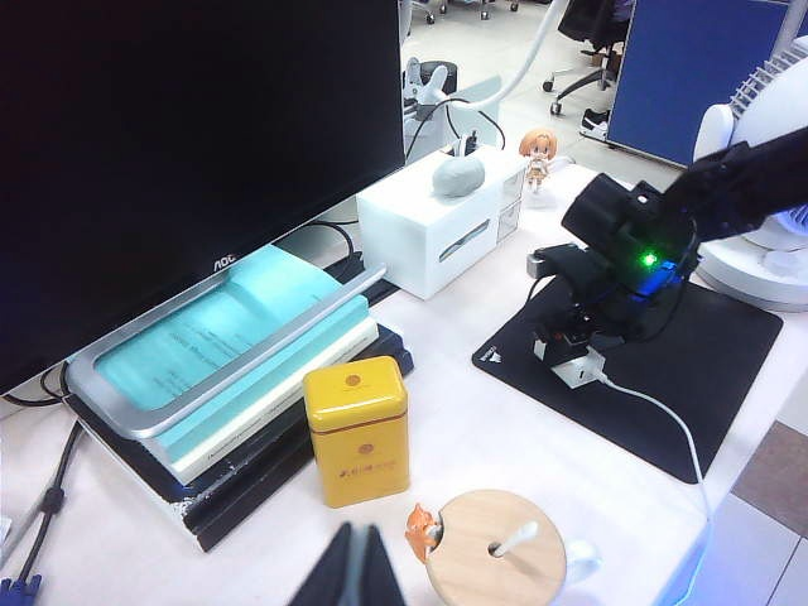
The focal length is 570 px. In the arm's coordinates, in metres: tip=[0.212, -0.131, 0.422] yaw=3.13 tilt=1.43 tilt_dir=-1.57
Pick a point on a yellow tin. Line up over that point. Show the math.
Yellow tin: pixel (357, 398)
Where the gripper would land: below the image
Gap right in the image ≈ -0.062 m
Gap up in the image ≈ 0.278 m
Image right, in the arm's axes = (cos(yaw), sin(yaw)) = (cos(3.13), sin(3.13)) = (-1.000, 0.012)
Image up, in the arm's axes = (-sin(yaw), cos(yaw)) = (-0.012, -1.000)
Move = gap right * image right + gap up * image up = -0.062 * (-1.000, 0.012) + 0.278 * (-0.012, -1.000) = (0.059, -0.279) m
Target = tip + move = (0.212, -0.131) + (0.059, -0.279) = (0.271, -0.410) m
Length of the move = sqrt(0.059^2 + (-0.279)^2) = 0.285 m
Lined up before moving (within 0.02 m)? 0.285 >= 0.02, so no
